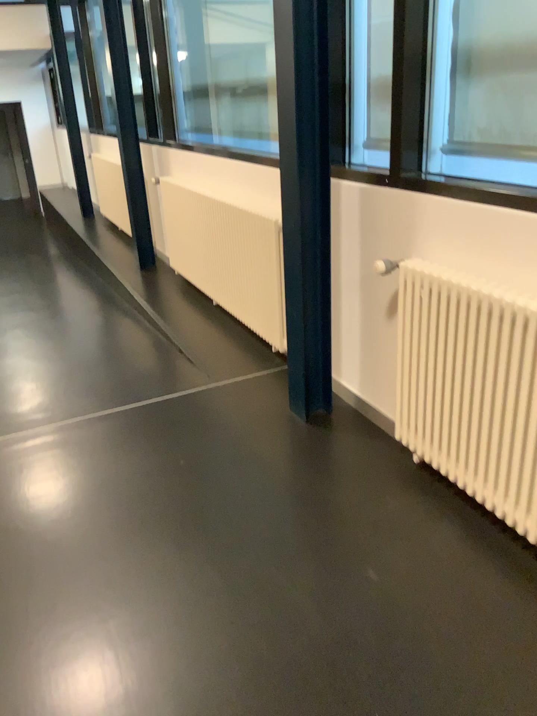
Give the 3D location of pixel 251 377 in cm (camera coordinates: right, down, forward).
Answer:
(-9, 15, 334)

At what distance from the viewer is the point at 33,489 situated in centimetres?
246

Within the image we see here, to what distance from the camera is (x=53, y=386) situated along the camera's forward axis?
3.49 m

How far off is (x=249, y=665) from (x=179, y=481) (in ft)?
3.10

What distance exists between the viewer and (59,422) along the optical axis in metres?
3.02

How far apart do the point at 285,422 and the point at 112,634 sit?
1.34 m

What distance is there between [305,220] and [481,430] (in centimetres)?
113

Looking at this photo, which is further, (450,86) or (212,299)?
(212,299)

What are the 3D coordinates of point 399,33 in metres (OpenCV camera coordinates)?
(0.48, -1.14, 2.14)

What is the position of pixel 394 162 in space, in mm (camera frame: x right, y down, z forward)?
(489, -723, 2295)

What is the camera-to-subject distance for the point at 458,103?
7.18 feet

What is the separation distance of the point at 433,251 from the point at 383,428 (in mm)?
931

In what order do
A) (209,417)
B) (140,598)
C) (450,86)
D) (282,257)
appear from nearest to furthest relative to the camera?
1. (140,598)
2. (450,86)
3. (282,257)
4. (209,417)

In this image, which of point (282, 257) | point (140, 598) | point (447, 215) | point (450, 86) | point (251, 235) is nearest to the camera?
point (140, 598)

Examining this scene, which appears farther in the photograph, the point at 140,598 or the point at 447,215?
the point at 447,215

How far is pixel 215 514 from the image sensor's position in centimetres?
224

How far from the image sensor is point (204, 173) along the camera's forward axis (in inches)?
165

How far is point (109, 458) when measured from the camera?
265 cm

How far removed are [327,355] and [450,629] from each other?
138cm

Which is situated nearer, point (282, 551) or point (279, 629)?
point (279, 629)

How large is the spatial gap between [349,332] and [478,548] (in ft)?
3.81

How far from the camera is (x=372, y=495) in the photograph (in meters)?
2.30

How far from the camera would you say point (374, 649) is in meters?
1.65
